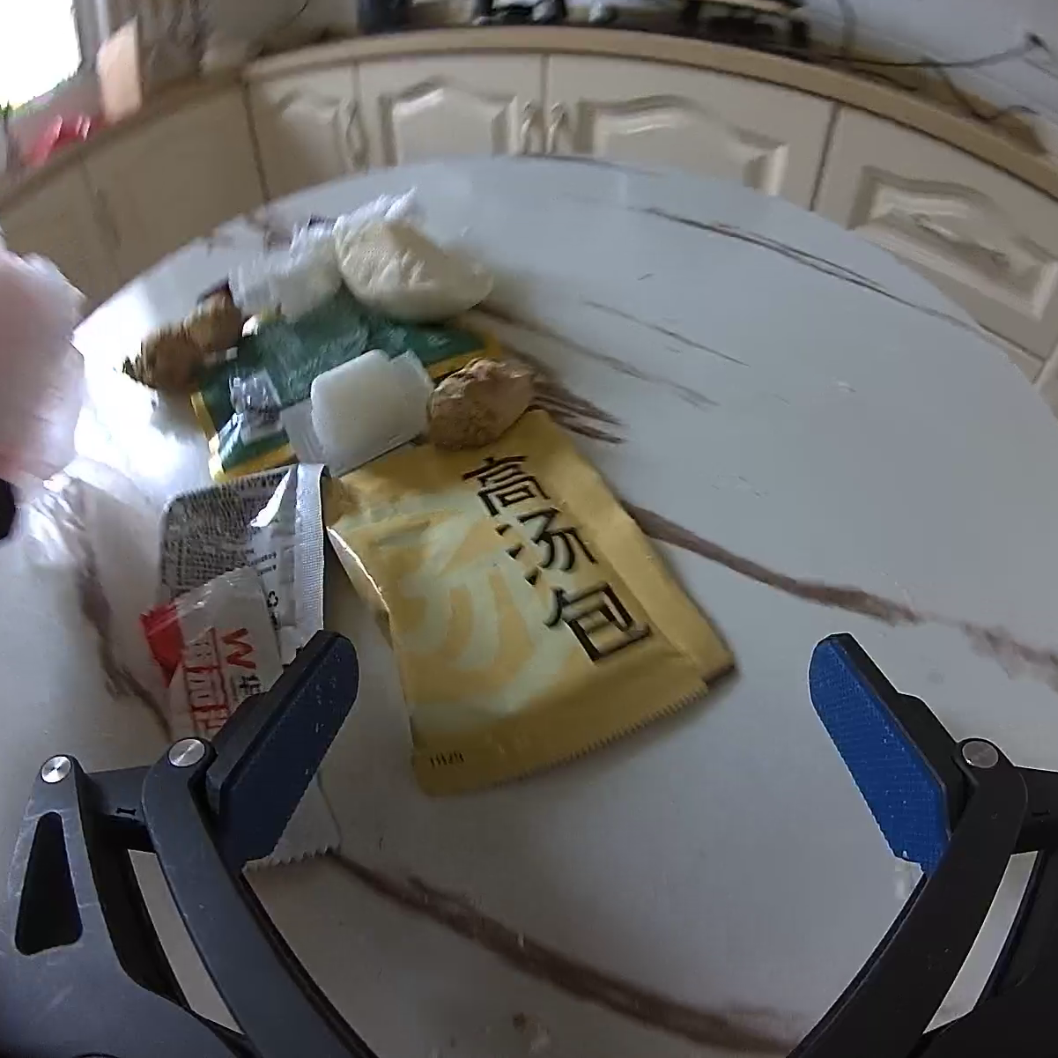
Input: If the items were numbered upward starting from the bottom of the picture, which of the yellow soup packet at column 543, row 630 or the green packet at column 240, row 399 gets the larger number?
Output: The green packet
Input: If the photo is rotated 90 degrees clockwise, which ends up farther left: the green packet at column 240, row 399 or the yellow soup packet at column 543, row 630?
Output: The yellow soup packet
Input: Suppose the yellow soup packet at column 543, row 630 is pushed on its left side, camera view. Does it slide toward the green packet at column 240, row 399?
Output: No
Input: Measuring how far the green packet at column 240, row 399 is from the yellow soup packet at column 543, row 630, with the tape's end hooked on the yellow soup packet at column 543, row 630, which way does the tape run across the photo: left or right?
Output: Left
